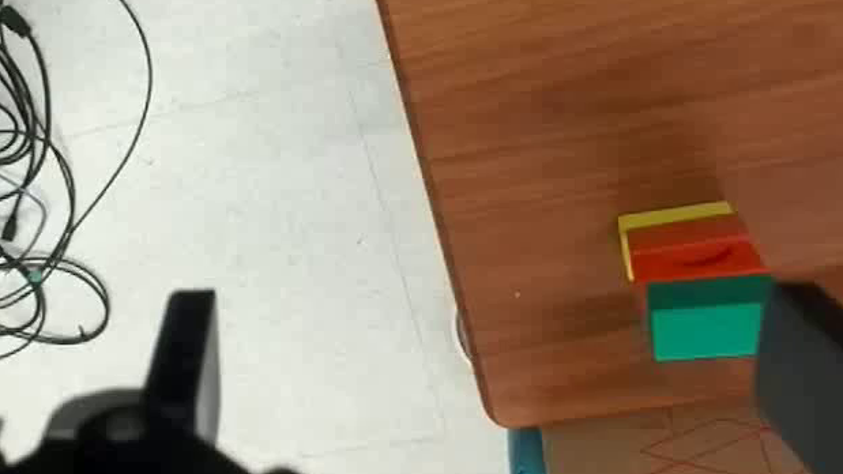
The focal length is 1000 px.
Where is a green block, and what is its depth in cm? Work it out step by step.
Location: (708, 311)
Edges: (708, 279), (714, 357)
Span in pixels = √((714 − 708)² + (357 − 279)²) = 78 px
True span ≈ 3.9 cm
Distance = focal length × true span / span in pixels = 1000 × 3.9 / 78 = 50.0 cm
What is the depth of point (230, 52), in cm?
145.3
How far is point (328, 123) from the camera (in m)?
1.478
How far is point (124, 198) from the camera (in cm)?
157.9
